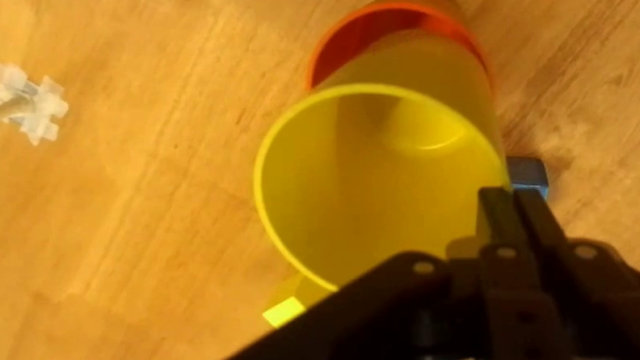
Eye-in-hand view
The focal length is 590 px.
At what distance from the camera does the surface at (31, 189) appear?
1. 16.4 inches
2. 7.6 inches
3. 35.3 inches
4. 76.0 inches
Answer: 1
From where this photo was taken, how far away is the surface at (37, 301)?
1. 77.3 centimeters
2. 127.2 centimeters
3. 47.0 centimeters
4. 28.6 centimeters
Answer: 3
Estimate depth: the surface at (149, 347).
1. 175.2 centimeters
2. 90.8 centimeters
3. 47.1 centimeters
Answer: 3
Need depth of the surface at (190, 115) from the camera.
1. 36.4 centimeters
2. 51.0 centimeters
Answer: 1
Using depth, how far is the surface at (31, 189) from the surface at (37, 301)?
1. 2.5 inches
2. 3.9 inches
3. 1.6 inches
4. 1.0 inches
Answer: 2
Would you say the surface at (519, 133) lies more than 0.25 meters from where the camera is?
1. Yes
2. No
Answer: 1
